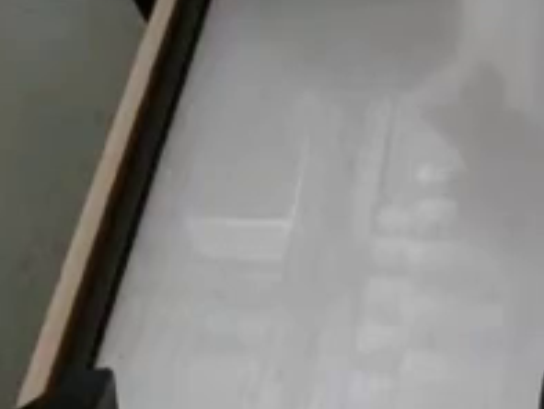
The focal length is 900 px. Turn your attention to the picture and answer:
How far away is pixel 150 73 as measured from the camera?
65.8cm

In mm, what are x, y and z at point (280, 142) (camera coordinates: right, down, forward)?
(5, -43, 628)

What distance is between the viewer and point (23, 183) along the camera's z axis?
5.717 feet

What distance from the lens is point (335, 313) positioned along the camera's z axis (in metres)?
0.56

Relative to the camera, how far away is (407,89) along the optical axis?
2.057 ft

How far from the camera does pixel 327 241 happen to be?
583 millimetres

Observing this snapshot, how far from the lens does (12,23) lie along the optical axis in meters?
1.95

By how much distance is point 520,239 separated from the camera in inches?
21.88

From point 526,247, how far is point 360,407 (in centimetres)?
14.2

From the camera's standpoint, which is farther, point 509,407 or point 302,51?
point 302,51

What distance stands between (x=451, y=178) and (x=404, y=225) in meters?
0.04

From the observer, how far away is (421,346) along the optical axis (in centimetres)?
53.7

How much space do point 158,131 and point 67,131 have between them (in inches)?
46.63

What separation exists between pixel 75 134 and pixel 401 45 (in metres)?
1.22

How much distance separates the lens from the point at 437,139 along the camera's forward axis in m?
0.60

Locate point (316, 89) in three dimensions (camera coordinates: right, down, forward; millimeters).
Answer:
(31, -81, 643)

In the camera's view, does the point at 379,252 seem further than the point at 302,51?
No

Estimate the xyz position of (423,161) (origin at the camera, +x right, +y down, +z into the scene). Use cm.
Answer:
(10.0, -2.8, 59.6)

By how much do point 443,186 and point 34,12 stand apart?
155.4 centimetres

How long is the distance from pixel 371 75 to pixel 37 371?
1.001 feet
